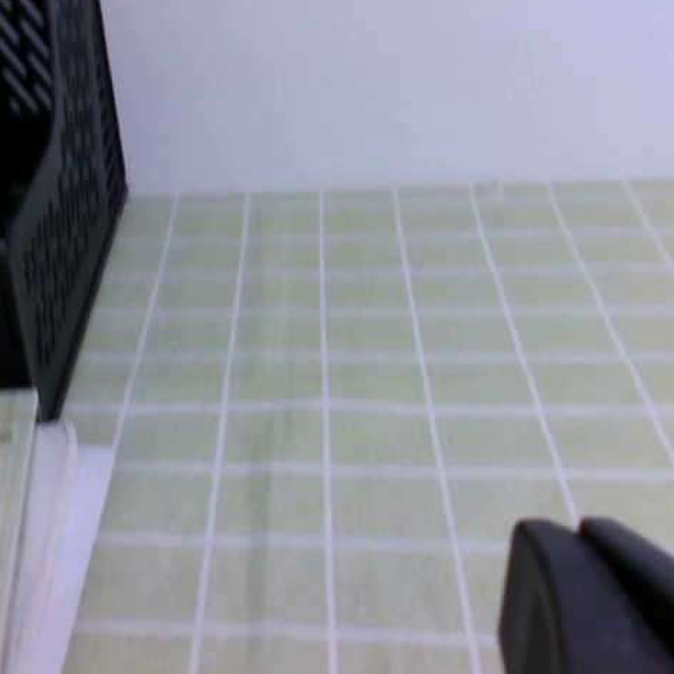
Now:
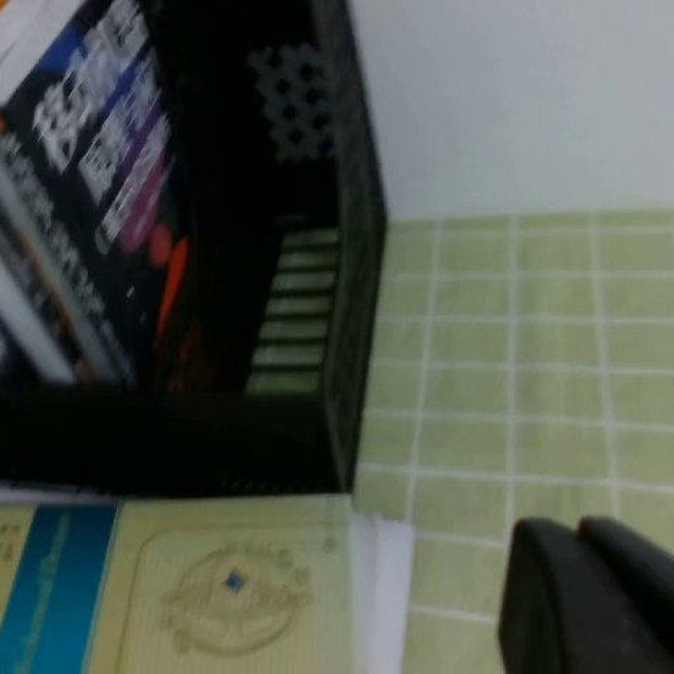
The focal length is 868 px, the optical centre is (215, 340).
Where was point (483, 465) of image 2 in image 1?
[199, 397]
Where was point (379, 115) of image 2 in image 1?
[111, 72]
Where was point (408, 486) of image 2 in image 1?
[118, 418]
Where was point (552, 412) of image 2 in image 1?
[272, 349]
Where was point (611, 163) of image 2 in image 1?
[335, 138]
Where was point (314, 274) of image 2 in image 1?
hidden
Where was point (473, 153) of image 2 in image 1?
[206, 121]
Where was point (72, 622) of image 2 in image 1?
out of view
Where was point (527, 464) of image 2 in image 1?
[244, 394]
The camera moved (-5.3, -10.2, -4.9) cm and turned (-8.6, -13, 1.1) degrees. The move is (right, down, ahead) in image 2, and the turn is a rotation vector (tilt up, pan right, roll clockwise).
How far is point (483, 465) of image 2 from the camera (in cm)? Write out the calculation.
Match in image 1: (199, 397)
Lens distortion: small
Without the rotation = (199, 397) rotated by (8.6, 13, -1.1) degrees = (399, 264)
Parallax in y = 264 - 465 = -201 px
Pixels from centre = 264 - 340 = -76 px
Depth = (focal length × move down - pixels from centre × move ahead) / parallax = (868 × (-10.2) - (-76) × (-4.9)) / (-201) = (-8853.6 - 372.4) / (-201) = -9226 / (-201) = 45.9 cm
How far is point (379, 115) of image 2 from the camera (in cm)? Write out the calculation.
Match in image 1: (111, 72)
Lens distortion: small
Without the rotation = (111, 72) rotated by (8.6, 13, -1.1) degrees = (302, -78)
Parallax in y = -78 - 115 = -193 px
Pixels from centre = -78 - 340 = -418 px
Depth = (focal length × move down - pixels from centre × move ahead) / parallax = (868 × (-10.2) - (-418) × (-4.9)) / (-193) = (-8853.6 - 2048.2) / (-193) = -10901.8 / (-193) = 56.5 cm
